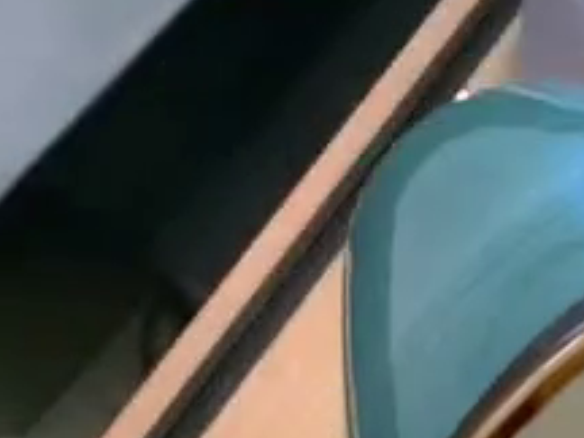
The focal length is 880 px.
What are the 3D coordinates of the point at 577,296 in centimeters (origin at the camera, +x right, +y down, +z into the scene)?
(2.6, 0.7, 8.0)

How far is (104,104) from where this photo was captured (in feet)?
1.829

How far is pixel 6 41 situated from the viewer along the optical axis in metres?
1.372

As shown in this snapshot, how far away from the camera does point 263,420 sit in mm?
318

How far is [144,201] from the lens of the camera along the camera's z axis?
694mm

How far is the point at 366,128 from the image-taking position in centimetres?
37.6

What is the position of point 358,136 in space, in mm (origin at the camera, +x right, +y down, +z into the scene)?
(28, -33, 375)

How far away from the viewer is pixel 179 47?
0.585 m

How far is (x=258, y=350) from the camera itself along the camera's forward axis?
1.092 ft

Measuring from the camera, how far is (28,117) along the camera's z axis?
4.352ft

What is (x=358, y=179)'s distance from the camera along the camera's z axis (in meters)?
0.371
